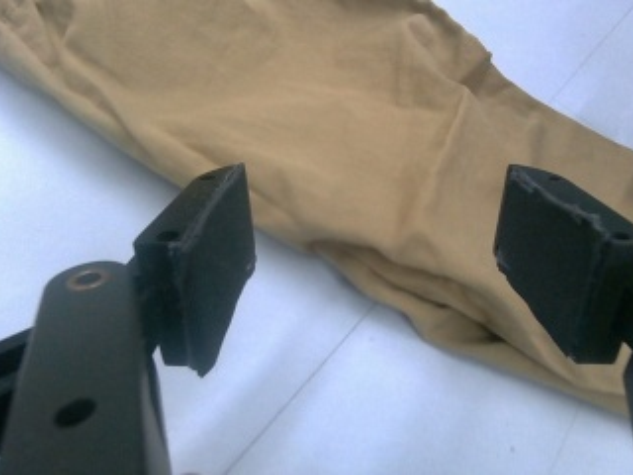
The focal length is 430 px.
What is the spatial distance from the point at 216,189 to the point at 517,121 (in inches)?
8.56

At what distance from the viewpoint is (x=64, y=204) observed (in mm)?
185

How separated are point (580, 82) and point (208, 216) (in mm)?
303

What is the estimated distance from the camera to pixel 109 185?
7.57 inches

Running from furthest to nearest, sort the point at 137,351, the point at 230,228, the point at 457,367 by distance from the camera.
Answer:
the point at 457,367
the point at 230,228
the point at 137,351

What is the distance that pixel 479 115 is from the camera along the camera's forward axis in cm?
23.2

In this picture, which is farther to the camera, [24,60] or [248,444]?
[24,60]

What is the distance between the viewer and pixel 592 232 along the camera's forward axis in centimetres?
7.8

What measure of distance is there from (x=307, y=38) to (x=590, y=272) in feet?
0.686

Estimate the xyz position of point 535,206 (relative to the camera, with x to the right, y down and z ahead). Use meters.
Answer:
(0.050, -0.007, 0.095)

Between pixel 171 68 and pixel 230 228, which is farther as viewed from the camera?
pixel 171 68

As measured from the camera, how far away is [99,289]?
2.93 inches

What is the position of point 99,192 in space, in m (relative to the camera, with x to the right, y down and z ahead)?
(-0.092, -0.019, 0.190)

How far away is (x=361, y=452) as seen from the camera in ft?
0.503

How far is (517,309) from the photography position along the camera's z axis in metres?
0.172

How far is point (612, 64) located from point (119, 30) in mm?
328

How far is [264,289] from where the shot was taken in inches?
7.04

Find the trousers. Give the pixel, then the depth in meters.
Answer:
(343, 109), 0.220 meters
